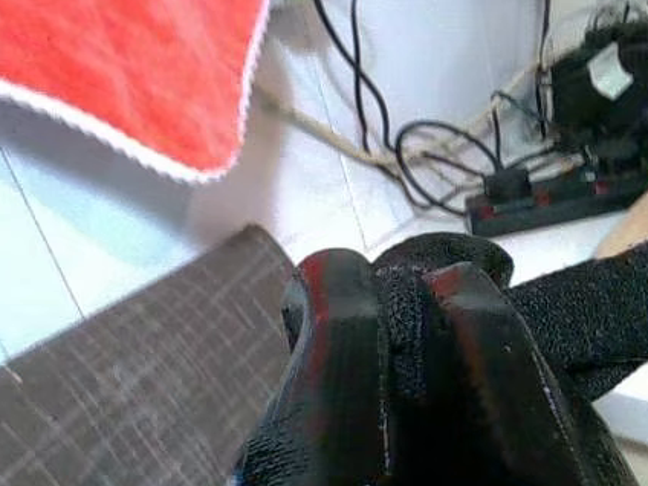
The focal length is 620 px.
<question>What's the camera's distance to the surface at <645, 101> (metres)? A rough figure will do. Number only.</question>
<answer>0.67</answer>
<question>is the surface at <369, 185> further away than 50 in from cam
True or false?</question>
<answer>false</answer>
